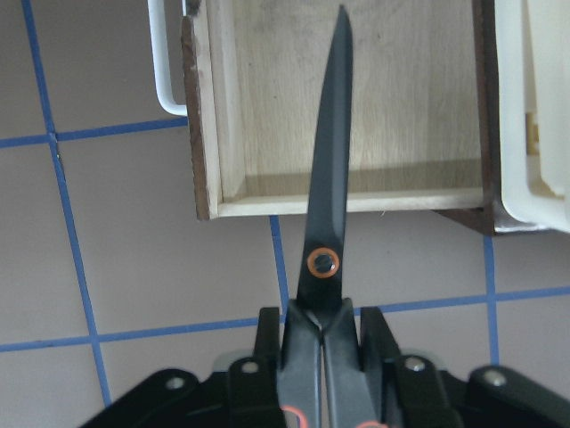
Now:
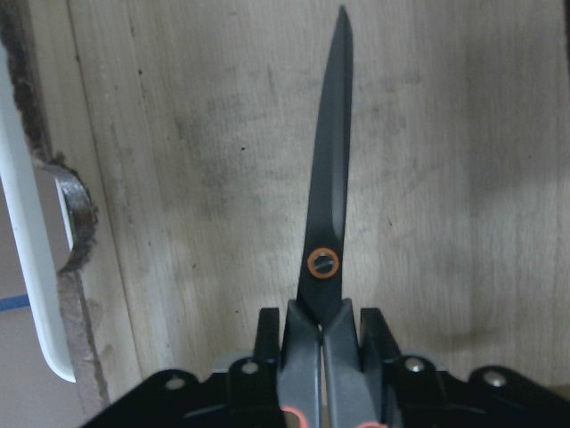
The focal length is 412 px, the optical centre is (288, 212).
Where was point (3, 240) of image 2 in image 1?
[109, 87]
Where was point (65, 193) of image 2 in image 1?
out of view
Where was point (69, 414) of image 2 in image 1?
[143, 219]
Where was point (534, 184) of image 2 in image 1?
[467, 16]
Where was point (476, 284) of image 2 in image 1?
[426, 84]
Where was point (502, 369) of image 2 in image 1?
on the gripper
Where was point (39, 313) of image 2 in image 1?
[158, 71]
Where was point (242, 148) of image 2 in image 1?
out of view
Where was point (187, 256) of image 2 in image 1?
[244, 59]
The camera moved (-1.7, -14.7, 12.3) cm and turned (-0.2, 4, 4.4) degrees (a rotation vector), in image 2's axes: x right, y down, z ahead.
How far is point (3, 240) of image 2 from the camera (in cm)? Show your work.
Match in image 1: (109, 87)
Lens distortion: small
With the camera's turn undone = (109, 87) rotated by (0.2, -4, -4.4) degrees = (64, 97)
Disparity in y = 97 - 240 = -143 px
Pixels from centre = 97 - 212 = -115 px
Depth = (focal length * move down - pixels from centre * move ahead) / disparity = (412 * (-14.7) - (-115) * 12.3) / (-143) = (-6056.4 - (-1414.5)) / (-143) = -4641.9 / (-143) = 32.5 cm
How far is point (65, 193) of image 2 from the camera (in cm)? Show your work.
Match in image 1: out of view, so can't triangulate
Depth ~ 16.2 cm
